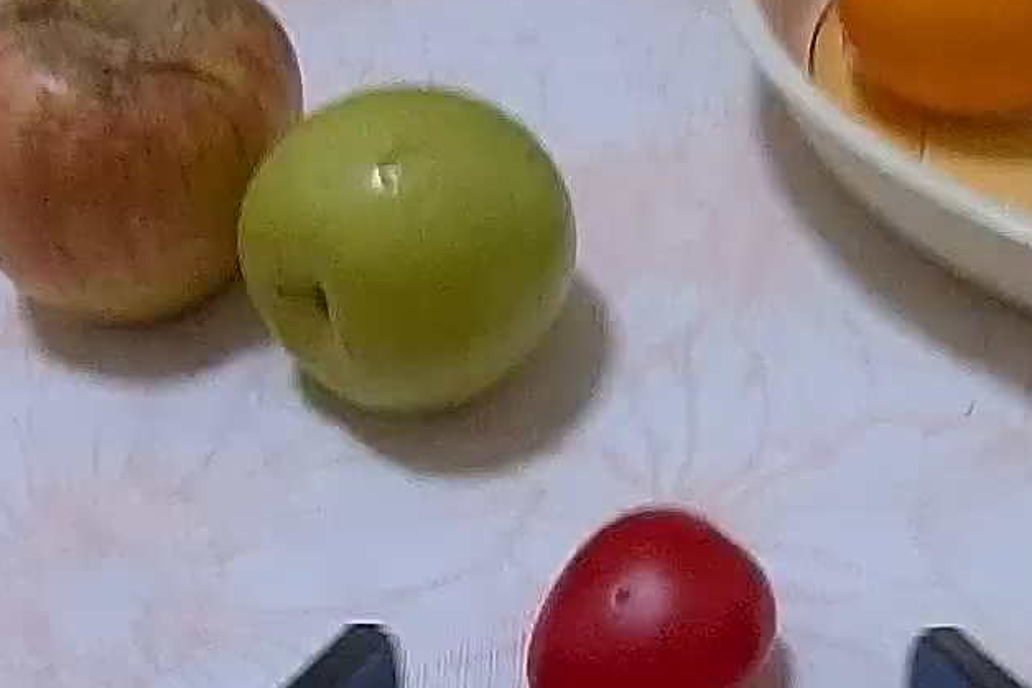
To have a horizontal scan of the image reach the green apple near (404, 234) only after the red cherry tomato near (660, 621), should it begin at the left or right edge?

Right

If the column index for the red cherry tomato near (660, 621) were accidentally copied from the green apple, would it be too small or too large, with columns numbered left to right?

Too small

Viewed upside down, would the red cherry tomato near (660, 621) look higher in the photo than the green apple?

Yes

